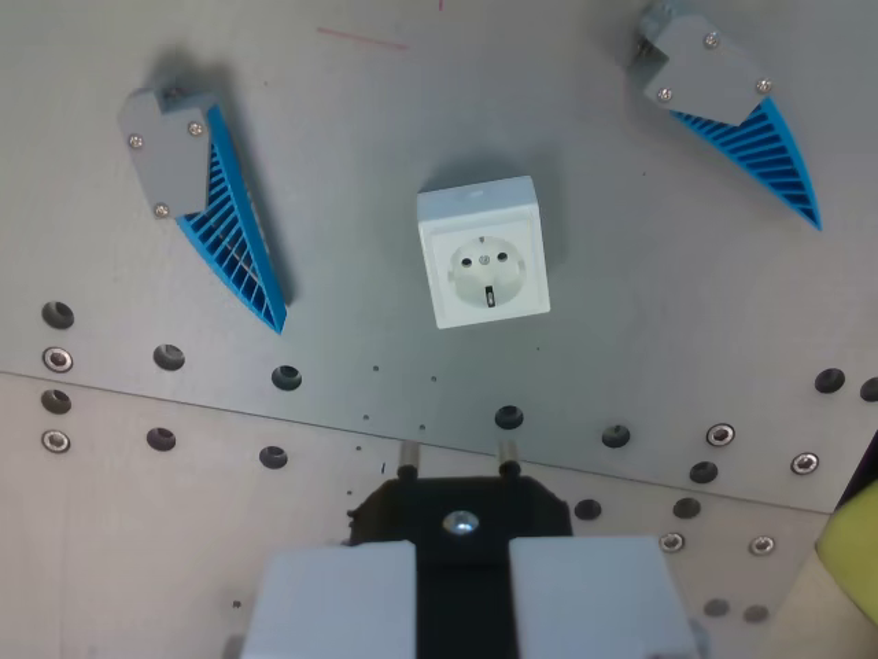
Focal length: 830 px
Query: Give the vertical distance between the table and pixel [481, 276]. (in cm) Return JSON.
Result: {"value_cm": 3.5}
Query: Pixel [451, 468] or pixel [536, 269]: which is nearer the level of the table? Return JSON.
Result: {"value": "pixel [451, 468]"}
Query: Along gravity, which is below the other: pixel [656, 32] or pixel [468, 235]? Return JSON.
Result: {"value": "pixel [656, 32]"}
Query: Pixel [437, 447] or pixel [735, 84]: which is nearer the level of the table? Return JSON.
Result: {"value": "pixel [437, 447]"}
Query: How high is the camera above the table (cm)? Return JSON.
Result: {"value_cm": 43.8}
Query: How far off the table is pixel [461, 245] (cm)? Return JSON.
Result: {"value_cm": 5.0}
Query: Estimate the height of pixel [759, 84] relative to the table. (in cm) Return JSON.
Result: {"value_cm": 3.2}
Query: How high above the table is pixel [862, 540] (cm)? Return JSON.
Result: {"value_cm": 1.8}
